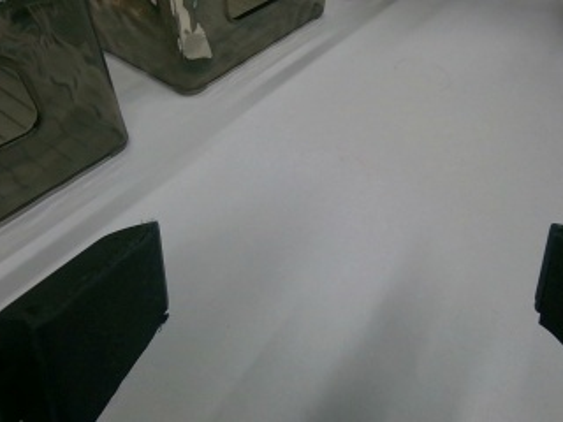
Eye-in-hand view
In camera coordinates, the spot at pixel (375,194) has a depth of 18.8 cm.
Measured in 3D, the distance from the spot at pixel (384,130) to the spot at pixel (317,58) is 7.9 cm.
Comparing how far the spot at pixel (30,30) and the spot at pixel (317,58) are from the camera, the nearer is the spot at pixel (30,30).
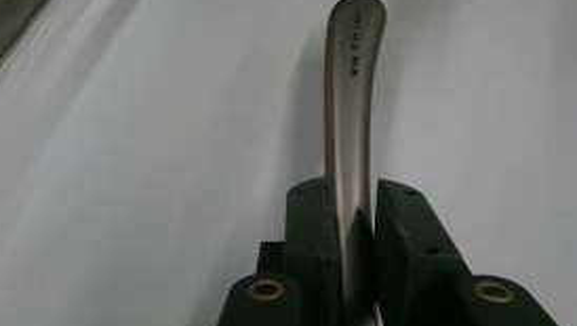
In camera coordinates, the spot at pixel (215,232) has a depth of 14.1 cm.
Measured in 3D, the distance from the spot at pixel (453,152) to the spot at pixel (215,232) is 8.5 cm.
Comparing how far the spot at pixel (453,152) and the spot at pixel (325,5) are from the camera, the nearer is the spot at pixel (453,152).
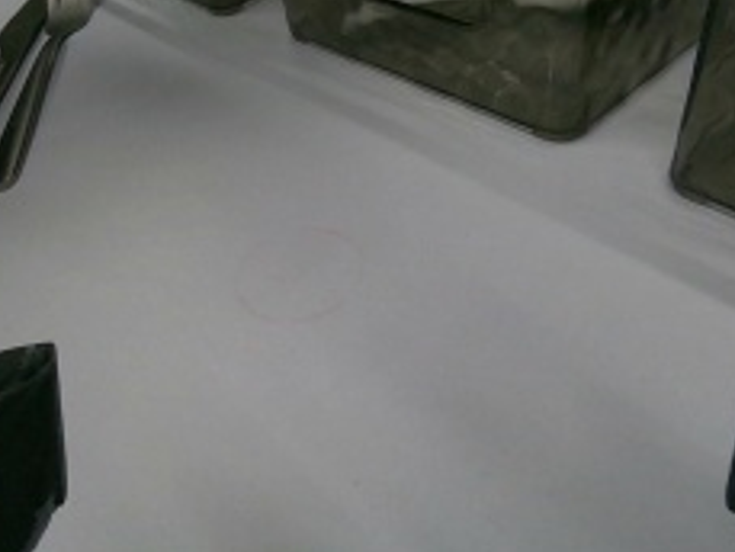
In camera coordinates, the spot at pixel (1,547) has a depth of 6.8 cm.
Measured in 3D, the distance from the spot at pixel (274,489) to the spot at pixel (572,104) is 15.3 cm.
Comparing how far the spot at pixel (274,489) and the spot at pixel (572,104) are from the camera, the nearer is the spot at pixel (274,489).
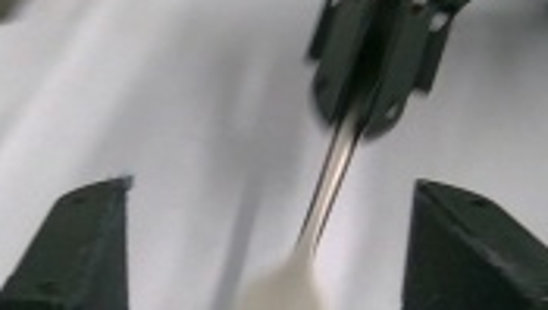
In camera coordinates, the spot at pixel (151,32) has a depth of 31.6 cm.
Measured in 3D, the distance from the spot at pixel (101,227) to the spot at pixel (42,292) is 1.7 cm.
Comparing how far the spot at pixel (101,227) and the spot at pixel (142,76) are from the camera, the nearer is the spot at pixel (101,227).
